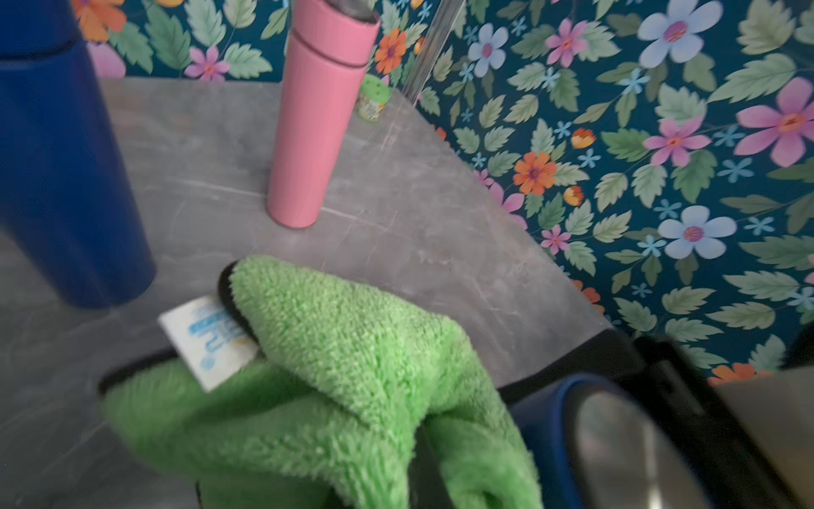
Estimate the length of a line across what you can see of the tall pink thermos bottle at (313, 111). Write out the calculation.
True span ≈ 5.9 cm
Endpoints: (281, 105), (349, 118)
Span in the image = √((349 − 281)² + (118 − 105)²) = 69 px
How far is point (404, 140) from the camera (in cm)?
61.4
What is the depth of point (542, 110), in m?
0.55
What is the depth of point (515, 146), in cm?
60.6
